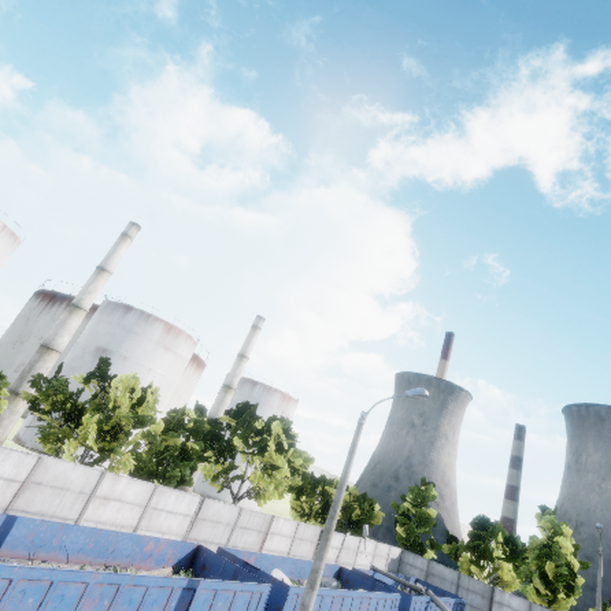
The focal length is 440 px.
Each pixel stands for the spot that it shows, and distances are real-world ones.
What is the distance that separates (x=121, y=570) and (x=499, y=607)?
34.1 metres

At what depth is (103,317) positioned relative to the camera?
5651cm

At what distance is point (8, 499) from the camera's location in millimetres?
17857

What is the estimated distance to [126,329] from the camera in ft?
181

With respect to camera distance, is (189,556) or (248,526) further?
(248,526)

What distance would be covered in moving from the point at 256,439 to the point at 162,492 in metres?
9.54

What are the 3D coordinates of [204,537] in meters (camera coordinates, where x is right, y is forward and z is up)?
(-4.96, 24.99, -11.79)

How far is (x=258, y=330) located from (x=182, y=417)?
40.0 m

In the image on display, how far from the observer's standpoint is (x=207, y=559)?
67.9 ft

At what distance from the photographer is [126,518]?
2160 cm

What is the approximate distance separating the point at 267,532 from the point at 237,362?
40.1 m

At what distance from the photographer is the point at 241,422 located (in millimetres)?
33325

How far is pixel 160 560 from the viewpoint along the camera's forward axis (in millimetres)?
19841

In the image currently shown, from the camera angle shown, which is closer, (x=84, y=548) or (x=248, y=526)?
(x=84, y=548)

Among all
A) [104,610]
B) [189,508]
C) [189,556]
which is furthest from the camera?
[189,508]

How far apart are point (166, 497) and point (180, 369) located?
37779 millimetres

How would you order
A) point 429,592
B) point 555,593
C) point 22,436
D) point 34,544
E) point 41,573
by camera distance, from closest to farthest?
point 41,573
point 34,544
point 429,592
point 555,593
point 22,436

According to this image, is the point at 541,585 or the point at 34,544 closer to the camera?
the point at 34,544

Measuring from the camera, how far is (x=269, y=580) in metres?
20.1

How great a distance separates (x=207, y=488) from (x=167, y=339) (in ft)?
82.0

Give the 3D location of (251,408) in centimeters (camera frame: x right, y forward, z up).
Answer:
(-365, 3344, -727)

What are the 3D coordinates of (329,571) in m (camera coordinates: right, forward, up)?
(1.75, 29.35, -16.29)

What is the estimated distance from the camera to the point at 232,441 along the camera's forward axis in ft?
115
